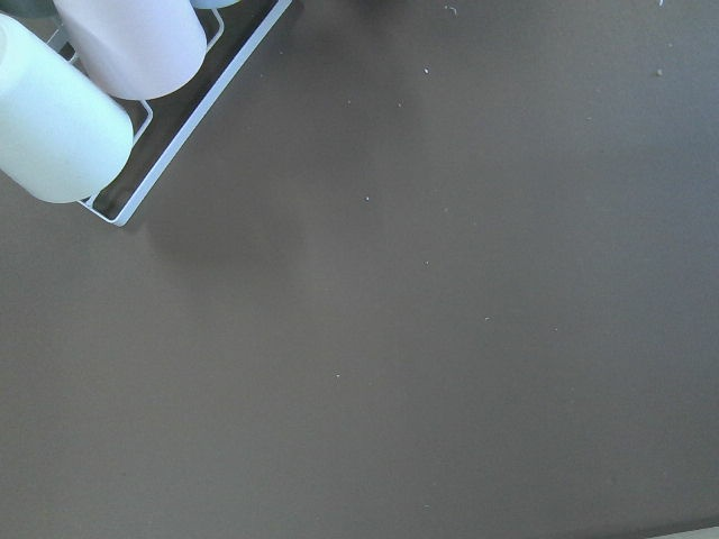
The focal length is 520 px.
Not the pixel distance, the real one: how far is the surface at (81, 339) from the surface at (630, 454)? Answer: ~41.2 cm
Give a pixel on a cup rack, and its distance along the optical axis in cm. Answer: (175, 145), 40.2 cm
